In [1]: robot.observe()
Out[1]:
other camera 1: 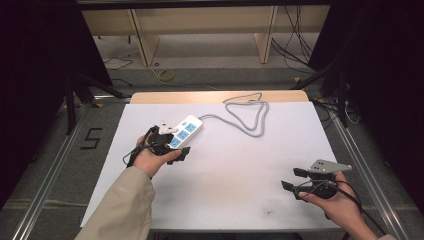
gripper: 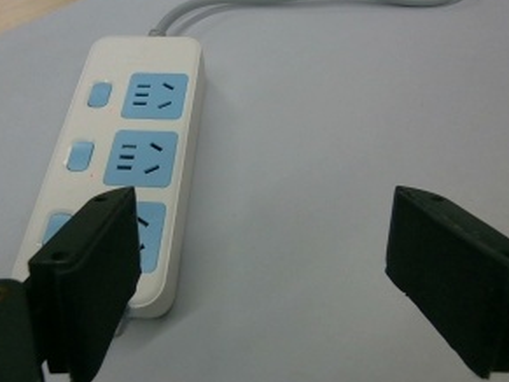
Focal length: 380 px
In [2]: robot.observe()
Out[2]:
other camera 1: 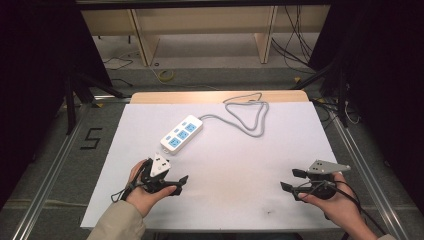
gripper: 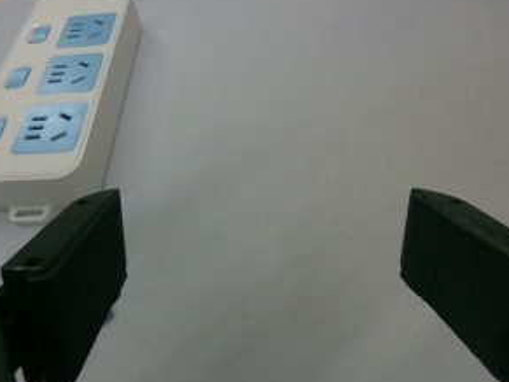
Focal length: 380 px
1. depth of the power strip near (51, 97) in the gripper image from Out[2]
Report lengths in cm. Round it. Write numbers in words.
twenty centimetres
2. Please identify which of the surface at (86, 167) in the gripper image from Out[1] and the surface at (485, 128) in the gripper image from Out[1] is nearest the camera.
the surface at (86, 167) in the gripper image from Out[1]
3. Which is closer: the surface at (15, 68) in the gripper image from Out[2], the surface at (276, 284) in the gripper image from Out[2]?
the surface at (276, 284) in the gripper image from Out[2]
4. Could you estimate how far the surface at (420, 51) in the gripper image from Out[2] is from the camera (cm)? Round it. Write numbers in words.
twenty-six centimetres
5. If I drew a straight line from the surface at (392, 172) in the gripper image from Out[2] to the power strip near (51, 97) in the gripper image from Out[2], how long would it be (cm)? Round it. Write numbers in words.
nineteen centimetres
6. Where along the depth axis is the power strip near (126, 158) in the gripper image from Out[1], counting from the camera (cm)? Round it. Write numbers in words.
nineteen centimetres
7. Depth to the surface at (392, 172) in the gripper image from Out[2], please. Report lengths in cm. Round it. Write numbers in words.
twenty-one centimetres
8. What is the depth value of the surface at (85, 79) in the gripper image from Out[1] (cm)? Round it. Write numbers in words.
twenty-two centimetres
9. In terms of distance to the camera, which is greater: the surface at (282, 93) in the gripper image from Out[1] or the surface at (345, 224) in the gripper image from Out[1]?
the surface at (282, 93) in the gripper image from Out[1]
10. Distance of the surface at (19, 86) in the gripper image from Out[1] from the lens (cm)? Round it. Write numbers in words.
twenty-five centimetres
